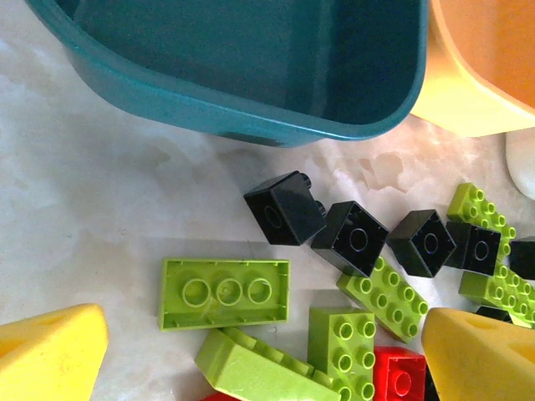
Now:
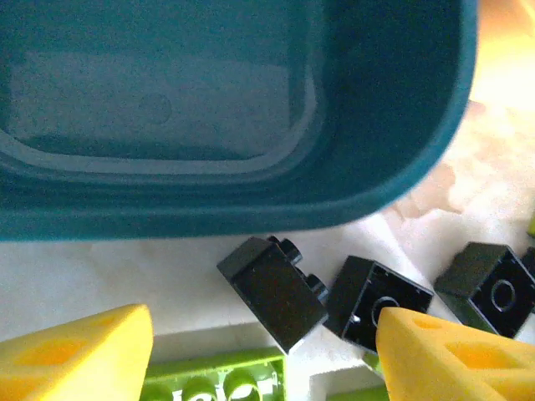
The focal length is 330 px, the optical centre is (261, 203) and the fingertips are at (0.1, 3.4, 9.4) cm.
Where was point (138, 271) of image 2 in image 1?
[189, 189]
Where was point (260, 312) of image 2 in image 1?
[285, 212]
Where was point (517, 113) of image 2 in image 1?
[443, 132]
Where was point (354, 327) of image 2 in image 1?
[339, 243]
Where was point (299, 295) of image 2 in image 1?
[310, 207]
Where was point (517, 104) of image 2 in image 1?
[443, 122]
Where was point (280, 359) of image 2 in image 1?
[286, 263]
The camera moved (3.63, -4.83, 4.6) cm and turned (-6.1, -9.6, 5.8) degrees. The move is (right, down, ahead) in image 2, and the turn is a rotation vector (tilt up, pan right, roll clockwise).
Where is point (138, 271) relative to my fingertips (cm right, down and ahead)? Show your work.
Match in image 1: (189, 189)
Lens distortion: small
Corrected for the turn = (189, 189) rotated by (6.1, 9.6, -5.8) degrees = (242, 159)
Shift in y = 159 - 271 = -112 px
Pixels from centre = 159 - 203 = -44 px
Depth = (focal length * move down - pixels from centre * move ahead) / shift = (330 * (-4.83) - (-44) * 4.6) / (-112) = (-1593.9 - (-202.4)) / (-112) = -1391.5 / (-112) = 12.4 cm
Right of the camera = (x - centre x) * depth / focal length = (138 - 261) * 12.4 / 330 = -4.6 cm
Down from the camera = (y - centre y) * depth / focal length = (271 - 203) * 12.4 / 330 = 2.6 cm
Offset = (right, down, depth) - fingertips = (-4.6, 2.6, 12.4) - (0.1, 3.4, 9.4) = (-4.7, -0.8, 3.0) cm
Between the fingers? no
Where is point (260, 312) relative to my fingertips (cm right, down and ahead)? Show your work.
Match in image 1: (285, 212)
Lens distortion: small
Corrected for the turn = (285, 212) rotated by (6.1, 9.6, -5.8) degrees = (341, 171)
Shift in y = 171 - 312 = -141 px
Pixels from centre = 171 - 203 = -32 px
Depth = (focal length * move down - pixels from centre * move ahead) / shift = (330 * (-4.83) - (-32) * 4.6) / (-141) = (-1593.9 - (-147.2)) / (-141) = -1446.7 / (-141) = 10.3 cm
Right of the camera = (x - centre x) * depth / focal length = (260 - 261) * 10.3 / 330 = 0.0 cm
Down from the camera = (y - centre y) * depth / focal length = (312 - 203) * 10.3 / 330 = 3.4 cm
Offset = (right, down, depth) - fingertips = (0.0, 3.4, 10.3) - (0.1, 3.4, 9.4) = (-0.1, 0.0, 0.9) cm
Between the fingers? maybe
